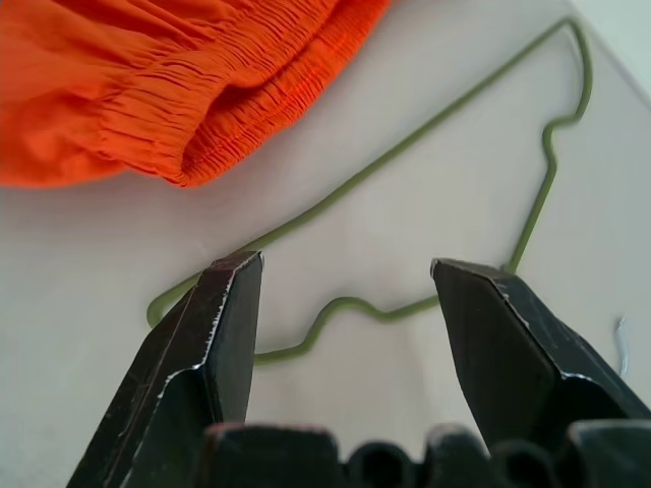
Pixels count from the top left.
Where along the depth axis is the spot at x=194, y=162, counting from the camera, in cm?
Its depth is about 14.4 cm.
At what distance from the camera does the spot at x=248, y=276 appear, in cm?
About 8.5 cm from the camera.
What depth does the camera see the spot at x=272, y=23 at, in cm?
Approximately 16.9 cm.
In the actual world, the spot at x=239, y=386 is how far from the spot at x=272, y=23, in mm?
I get 152 mm.
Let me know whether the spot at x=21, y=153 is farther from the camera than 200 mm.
No.
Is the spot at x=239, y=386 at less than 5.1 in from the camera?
Yes.
